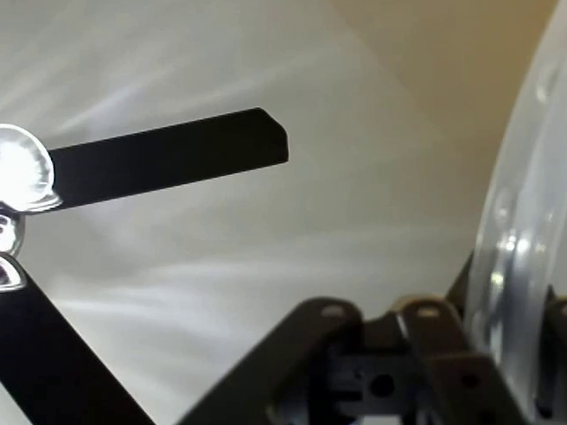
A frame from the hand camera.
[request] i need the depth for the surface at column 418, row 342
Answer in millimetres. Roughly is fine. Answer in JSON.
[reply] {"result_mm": 112}
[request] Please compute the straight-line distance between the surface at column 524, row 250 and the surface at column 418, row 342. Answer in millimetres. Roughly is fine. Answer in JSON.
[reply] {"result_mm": 76}
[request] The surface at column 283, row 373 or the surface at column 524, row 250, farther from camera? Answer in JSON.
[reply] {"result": "surface at column 524, row 250"}
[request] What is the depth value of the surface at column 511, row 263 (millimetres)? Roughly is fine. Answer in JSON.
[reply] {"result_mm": 167}
